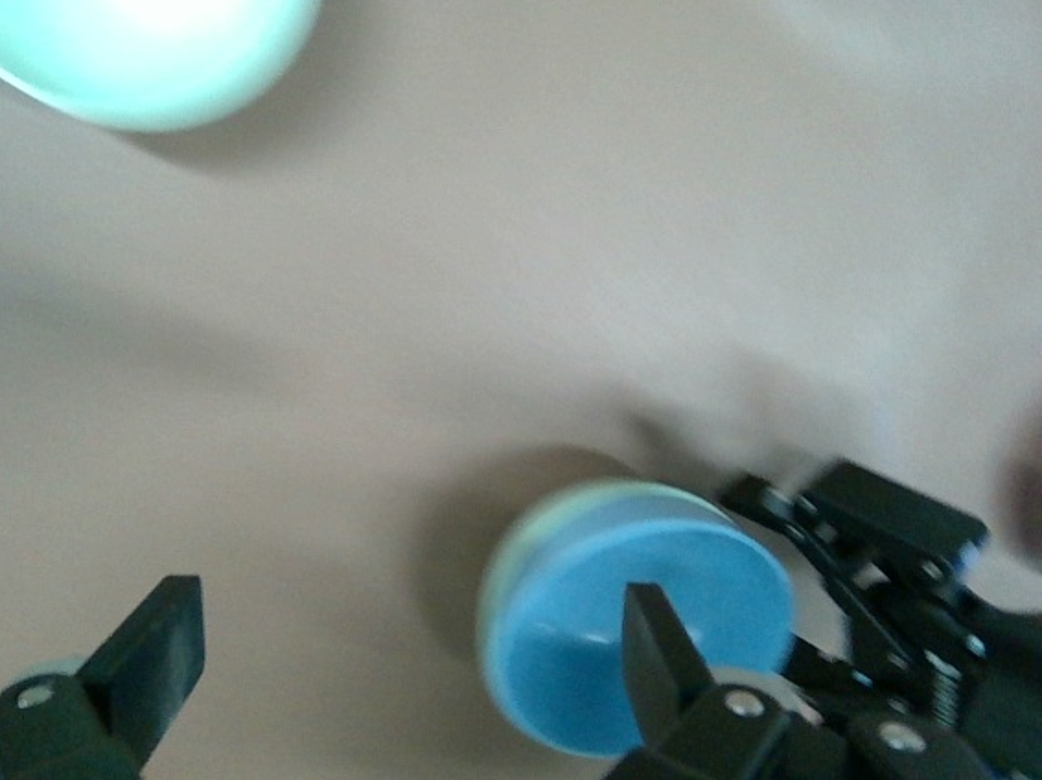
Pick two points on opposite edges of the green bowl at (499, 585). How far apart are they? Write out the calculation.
Physical size ≈ 11.8 cm
Edge pixels: (484, 679), (752, 537)
Size in the image = √((752 - 484)² + (679 - 537)²) = 303 px
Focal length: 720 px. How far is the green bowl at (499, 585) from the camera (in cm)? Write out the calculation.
Depth = focal length · physical size / size in the image = 720 · 11.8 / 303 = 28.0 cm
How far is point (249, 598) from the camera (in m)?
0.34
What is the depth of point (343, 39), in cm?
31.0
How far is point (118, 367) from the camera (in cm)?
31.9
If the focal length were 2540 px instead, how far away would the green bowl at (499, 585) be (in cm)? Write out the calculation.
Depth = focal length · physical size / size in the image = 2540 · 11.8 / 303 = 98.9 cm
